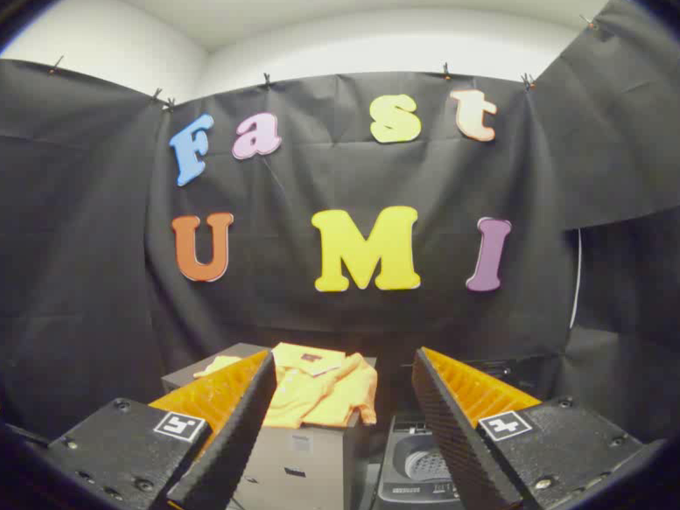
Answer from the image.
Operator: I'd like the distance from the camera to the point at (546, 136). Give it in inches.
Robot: 27.6 inches
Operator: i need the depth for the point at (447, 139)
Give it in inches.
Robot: 31.5 inches
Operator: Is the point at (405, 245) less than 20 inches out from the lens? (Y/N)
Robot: N
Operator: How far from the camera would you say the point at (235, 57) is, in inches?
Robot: 44.6 inches
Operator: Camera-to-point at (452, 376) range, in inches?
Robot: 4.1 inches
